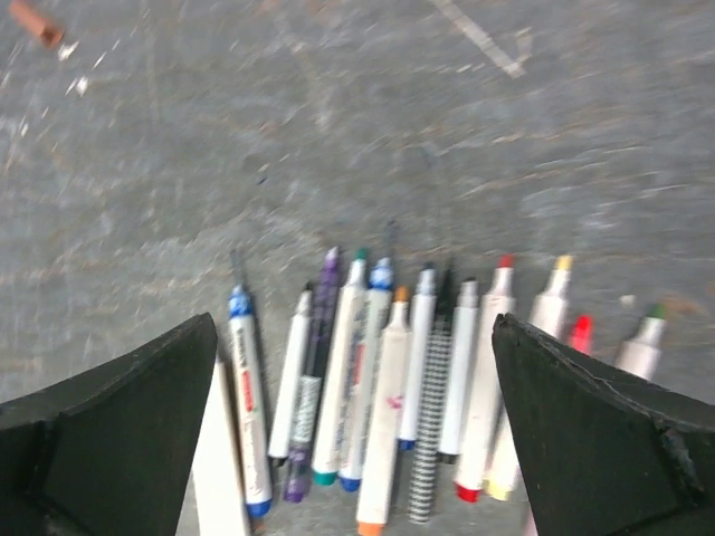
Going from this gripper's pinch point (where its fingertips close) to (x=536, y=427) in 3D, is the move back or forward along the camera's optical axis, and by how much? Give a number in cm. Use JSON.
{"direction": "back", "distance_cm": 3.7}

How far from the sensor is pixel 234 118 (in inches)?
10.19

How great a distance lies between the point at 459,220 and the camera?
9.26 inches

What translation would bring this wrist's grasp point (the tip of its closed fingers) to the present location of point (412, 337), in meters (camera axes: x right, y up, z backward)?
(0.027, -0.015, -0.075)

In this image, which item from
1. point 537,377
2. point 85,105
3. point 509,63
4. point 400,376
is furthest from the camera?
point 85,105

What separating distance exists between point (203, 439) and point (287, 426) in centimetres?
4.1

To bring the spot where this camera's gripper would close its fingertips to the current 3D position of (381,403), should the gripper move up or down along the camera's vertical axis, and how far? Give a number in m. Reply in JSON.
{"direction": "down", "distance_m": 0.045}

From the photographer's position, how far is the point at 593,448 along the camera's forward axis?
3.38 inches

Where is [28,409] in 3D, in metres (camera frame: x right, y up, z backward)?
(-0.053, -0.023, -0.077)

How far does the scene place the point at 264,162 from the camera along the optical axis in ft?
0.83

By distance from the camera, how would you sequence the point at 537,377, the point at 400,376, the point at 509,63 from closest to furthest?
the point at 537,377 < the point at 400,376 < the point at 509,63

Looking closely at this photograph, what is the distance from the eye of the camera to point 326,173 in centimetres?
24.8

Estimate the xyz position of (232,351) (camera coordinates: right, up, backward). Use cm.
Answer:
(-6.3, -4.2, -24.4)

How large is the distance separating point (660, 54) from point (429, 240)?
0.14 m

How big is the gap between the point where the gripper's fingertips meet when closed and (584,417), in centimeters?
7.5

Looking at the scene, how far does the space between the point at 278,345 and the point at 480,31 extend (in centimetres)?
19.0

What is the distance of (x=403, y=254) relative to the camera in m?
0.24

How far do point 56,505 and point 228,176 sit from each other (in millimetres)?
203

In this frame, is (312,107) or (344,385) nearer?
(344,385)

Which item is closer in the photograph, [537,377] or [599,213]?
[537,377]

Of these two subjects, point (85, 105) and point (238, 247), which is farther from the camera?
point (85, 105)

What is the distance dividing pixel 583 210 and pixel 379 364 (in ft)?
0.40

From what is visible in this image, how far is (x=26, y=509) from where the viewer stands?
65 mm

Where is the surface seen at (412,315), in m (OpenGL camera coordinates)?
(0.026, -0.022, -0.227)

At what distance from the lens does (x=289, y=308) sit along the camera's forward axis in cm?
24.1

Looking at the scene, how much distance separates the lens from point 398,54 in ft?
0.82

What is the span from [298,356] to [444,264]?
8.3 centimetres
